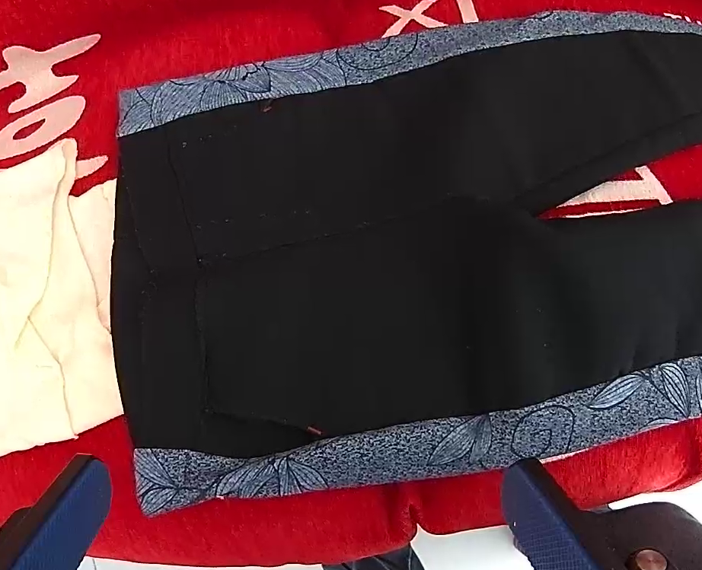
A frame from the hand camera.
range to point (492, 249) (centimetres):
27.3
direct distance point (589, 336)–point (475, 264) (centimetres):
8.4
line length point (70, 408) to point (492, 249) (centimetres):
30.1
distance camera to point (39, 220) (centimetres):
32.1
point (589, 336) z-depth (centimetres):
25.9
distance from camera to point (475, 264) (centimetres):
27.5
